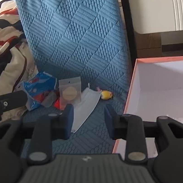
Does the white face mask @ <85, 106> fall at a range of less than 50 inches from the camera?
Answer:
Yes
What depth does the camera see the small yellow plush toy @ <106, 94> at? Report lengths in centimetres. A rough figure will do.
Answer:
52 centimetres
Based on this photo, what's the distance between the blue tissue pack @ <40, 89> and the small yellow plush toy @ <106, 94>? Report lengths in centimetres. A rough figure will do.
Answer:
23 centimetres
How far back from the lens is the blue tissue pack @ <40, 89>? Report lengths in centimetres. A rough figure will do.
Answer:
57 centimetres
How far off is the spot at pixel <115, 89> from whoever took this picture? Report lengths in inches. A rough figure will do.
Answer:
22 inches
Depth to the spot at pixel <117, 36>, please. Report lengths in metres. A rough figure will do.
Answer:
0.45 metres
